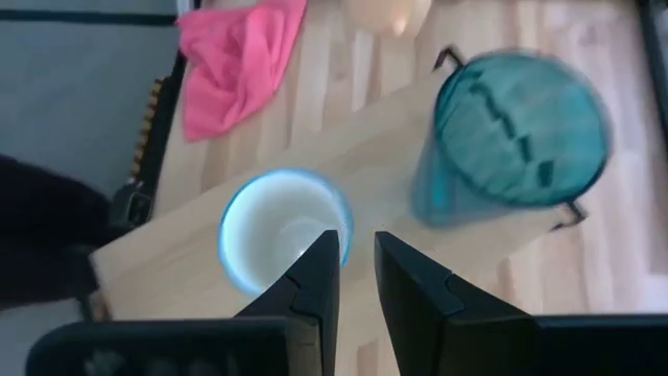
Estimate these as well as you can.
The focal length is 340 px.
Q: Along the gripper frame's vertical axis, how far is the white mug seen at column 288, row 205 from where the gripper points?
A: 4.7 cm down
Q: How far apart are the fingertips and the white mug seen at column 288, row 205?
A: 15.6 cm
